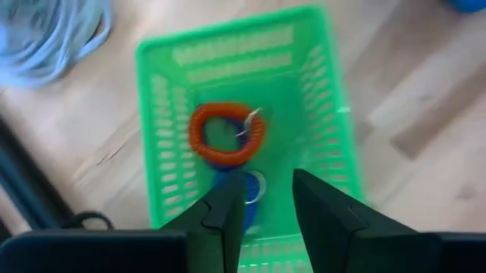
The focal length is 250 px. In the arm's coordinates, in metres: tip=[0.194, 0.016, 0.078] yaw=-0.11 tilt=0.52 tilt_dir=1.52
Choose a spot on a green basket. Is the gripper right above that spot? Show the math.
Green basket: pixel (228, 38)
Going straight down, the gripper lands at: (262, 181)
Error right in the picture ≈ -0.020 m
Error up in the picture ≈ 0.085 m
Picture right, in the arm's axes = (cos(yaw), sin(yaw)) = (cos(-0.11), sin(-0.11)) = (0.994, -0.110)
Picture up, in the arm's axes = (-sin(yaw), cos(yaw)) = (0.110, 0.994)
Move = error right × picture right + error up × picture up = -0.020 × (0.994, -0.110) + 0.085 × (0.110, 0.994) = (-0.011, 0.087) m
New position = tip + move = (0.194, 0.016) + (-0.011, 0.087) = (0.183, 0.103) m
Distance to move = √((-0.011)² + 0.087²) = 0.088 m
Lined up (within 0.02 m)? 0.088 ≥ 0.02, so no
